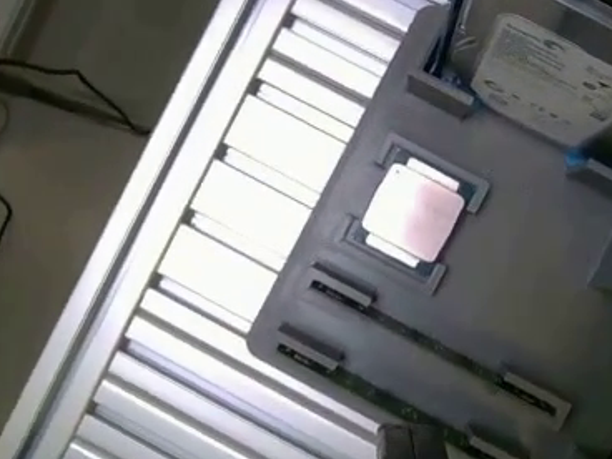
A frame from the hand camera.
Which is farther away in this picture, pixel x=476, y=47 or the silver chip at x=413, y=212? Tell me briefly.
Answer:
It's the silver chip at x=413, y=212.
In three-dimensional space, how far apart are pixel x=288, y=50 and pixel x=528, y=429? Tell me briefly.
Answer:
Estimated: 237 mm.
For the log: distance between the silver chip at x=413, y=212 and pixel x=255, y=310? Tell me briefly.
Answer:
~102 mm
What's the camera depth reading for pixel x=15, y=375? Tell me briefly.
Answer:
1297 mm.
